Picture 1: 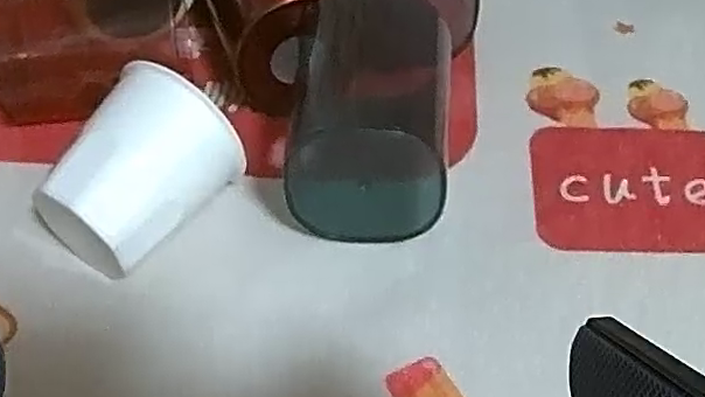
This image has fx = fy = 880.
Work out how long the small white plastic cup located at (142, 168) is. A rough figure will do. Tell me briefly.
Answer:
0.08 metres end to end.
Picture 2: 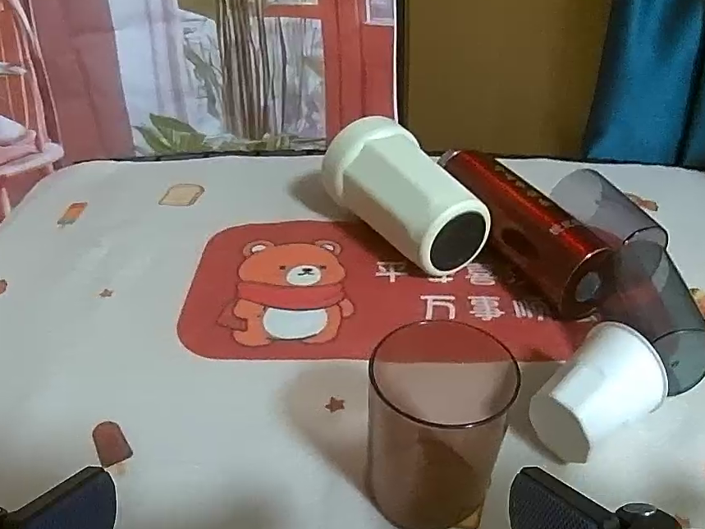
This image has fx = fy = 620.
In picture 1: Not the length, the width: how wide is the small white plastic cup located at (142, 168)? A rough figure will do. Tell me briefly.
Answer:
Something like 0.05 metres.
